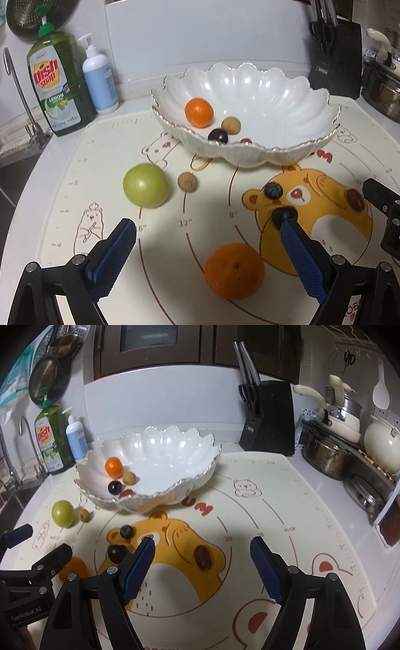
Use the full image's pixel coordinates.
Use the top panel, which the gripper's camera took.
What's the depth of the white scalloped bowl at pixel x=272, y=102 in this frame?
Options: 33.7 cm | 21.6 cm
33.7 cm
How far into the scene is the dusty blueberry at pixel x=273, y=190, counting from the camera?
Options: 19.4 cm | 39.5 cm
19.4 cm
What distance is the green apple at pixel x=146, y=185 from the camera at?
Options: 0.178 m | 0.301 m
0.178 m
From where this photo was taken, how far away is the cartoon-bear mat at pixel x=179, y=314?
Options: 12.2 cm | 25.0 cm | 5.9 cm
12.2 cm
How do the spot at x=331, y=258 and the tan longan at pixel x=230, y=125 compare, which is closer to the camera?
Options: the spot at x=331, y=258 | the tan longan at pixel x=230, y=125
the spot at x=331, y=258
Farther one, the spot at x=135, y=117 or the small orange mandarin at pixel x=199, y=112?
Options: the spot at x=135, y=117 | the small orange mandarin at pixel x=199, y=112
the spot at x=135, y=117
